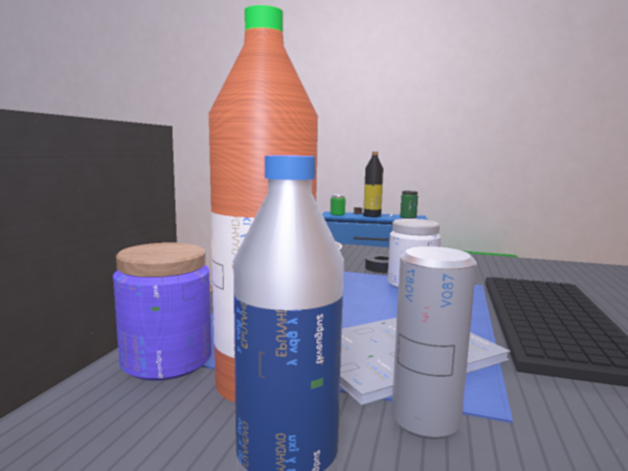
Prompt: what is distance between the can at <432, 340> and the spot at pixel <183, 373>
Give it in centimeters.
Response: ~22.5 centimetres

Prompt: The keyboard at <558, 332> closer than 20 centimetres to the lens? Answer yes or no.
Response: No

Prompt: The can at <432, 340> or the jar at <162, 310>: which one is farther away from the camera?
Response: It's the jar.

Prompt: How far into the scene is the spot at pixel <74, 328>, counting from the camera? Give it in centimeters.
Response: 82.6 centimetres or so.

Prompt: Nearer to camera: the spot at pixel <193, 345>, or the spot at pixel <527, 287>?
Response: It looks like the spot at pixel <193, 345> is nearer.

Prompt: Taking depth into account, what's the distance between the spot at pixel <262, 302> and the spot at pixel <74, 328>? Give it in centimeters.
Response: approx 73.0 centimetres

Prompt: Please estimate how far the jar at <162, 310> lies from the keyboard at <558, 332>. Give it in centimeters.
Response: I'd say 41.5 centimetres.

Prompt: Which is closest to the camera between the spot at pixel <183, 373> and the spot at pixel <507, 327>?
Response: That would be the spot at pixel <183, 373>.

